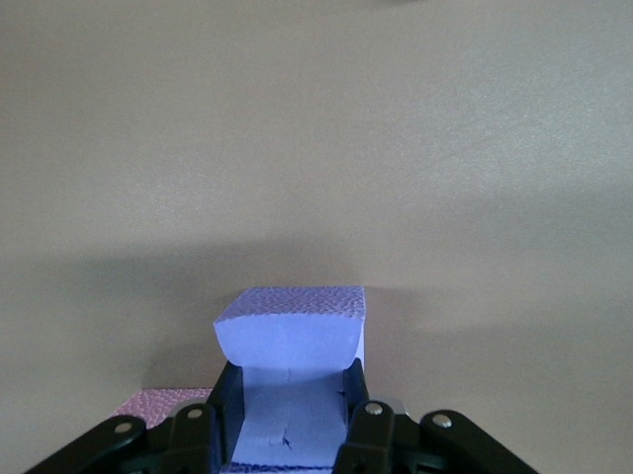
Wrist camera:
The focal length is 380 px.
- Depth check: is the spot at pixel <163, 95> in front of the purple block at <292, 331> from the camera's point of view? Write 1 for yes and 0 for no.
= 0
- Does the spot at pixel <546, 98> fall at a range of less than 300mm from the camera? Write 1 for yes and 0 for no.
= 1
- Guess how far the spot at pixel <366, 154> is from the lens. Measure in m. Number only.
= 0.193
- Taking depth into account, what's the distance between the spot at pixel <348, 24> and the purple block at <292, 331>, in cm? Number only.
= 15.1
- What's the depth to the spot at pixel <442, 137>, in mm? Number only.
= 190
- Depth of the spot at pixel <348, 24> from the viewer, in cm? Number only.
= 18.9
